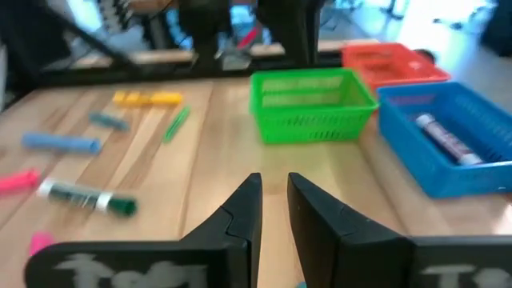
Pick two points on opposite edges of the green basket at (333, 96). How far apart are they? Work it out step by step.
Actual size ~ 15.0 cm
Edge pixels: (250, 108), (376, 102)
Size in pixels = sqrt((376 - 250)**2 + (108 - 102)**2) = 126 px
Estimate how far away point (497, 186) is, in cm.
24.7
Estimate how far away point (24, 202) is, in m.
0.29
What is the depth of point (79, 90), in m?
0.51
